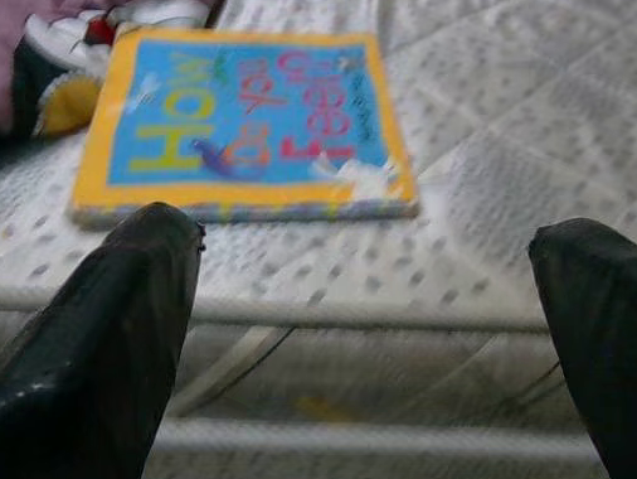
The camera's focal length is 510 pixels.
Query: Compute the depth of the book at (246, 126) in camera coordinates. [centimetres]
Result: I'd estimate 31.7 centimetres.
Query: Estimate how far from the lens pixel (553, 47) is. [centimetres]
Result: The depth is 39.8 centimetres.
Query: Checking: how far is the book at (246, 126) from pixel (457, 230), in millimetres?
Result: Just about 142 millimetres.
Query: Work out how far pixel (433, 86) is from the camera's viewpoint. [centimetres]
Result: It's about 36.3 centimetres away.
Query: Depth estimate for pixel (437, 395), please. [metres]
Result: Around 0.255 metres.
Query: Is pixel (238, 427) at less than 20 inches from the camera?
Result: yes
